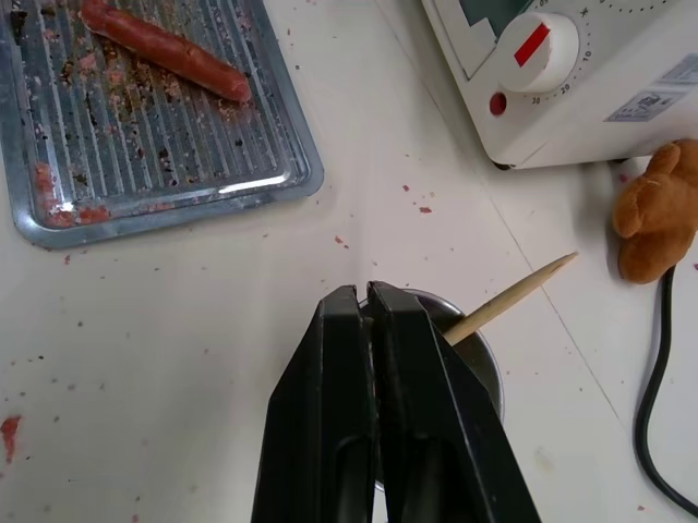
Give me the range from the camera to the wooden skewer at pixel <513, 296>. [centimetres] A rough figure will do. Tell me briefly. It's roughly 12 cm from the lens.
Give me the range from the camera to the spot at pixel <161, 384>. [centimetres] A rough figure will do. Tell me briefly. It's roughly 19 cm from the lens.
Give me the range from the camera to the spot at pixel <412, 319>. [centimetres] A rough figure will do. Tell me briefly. It's roughly 8 cm from the lens.
